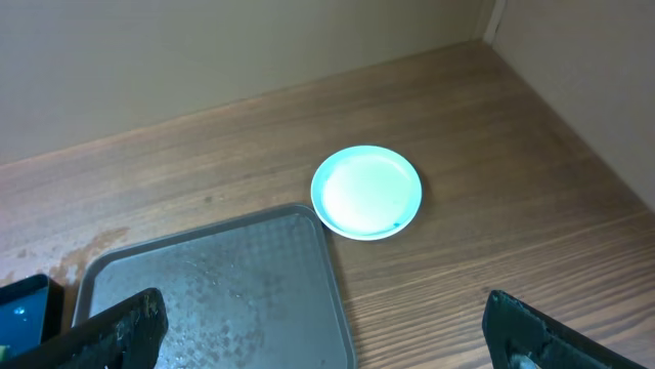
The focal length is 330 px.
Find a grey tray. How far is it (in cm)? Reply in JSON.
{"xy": [239, 272], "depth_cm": 53.3}
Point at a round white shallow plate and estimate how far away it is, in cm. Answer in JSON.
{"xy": [364, 182], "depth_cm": 59.6}
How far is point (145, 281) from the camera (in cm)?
54.1
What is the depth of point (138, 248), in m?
0.570
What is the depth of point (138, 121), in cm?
74.5
